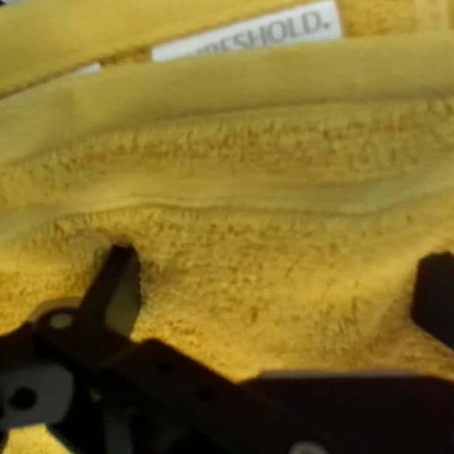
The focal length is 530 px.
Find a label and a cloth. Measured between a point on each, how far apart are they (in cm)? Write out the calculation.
Label: at (303, 24), depth ≈ 13.2 cm
Cloth: at (290, 166), depth ≈ 13.9 cm
Gap in the image plane ≈ 3.5 cm
Depth gap = 13.9 - 13.2 = 0.7 cm
Straight-line distance = √(gap in the image plane² + depth gap²) = √(3.5² + 0.7²) = 3.6 cm
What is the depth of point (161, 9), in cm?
13.2
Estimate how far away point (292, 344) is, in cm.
15.7
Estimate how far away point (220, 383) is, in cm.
8.6
